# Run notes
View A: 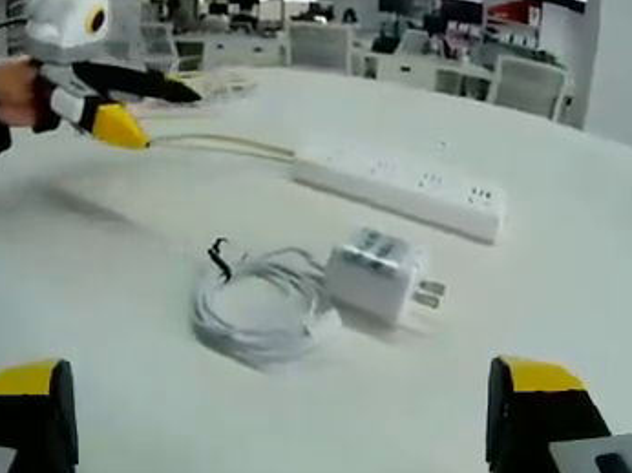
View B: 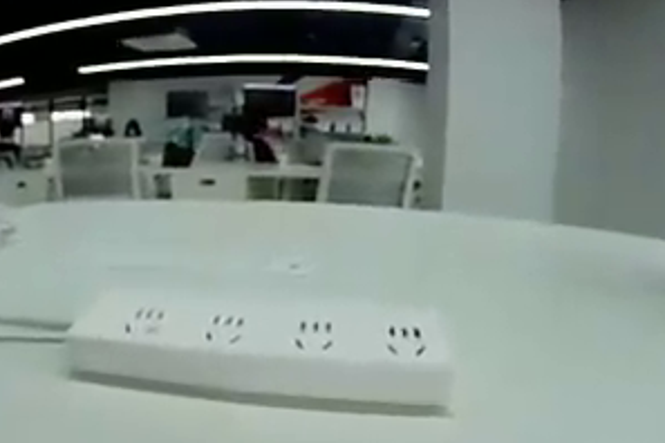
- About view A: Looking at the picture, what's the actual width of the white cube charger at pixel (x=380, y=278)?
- 0.046 m or so.
